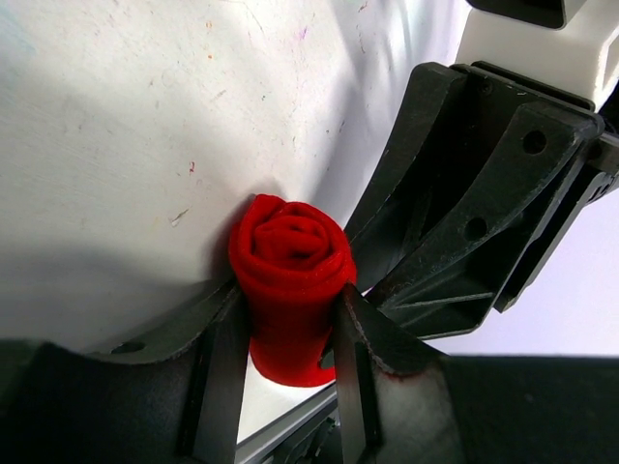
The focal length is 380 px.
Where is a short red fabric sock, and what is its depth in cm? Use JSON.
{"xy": [291, 256], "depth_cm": 12.3}
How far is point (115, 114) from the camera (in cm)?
7.9
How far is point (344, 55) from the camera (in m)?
0.165
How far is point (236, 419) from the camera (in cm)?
11.5
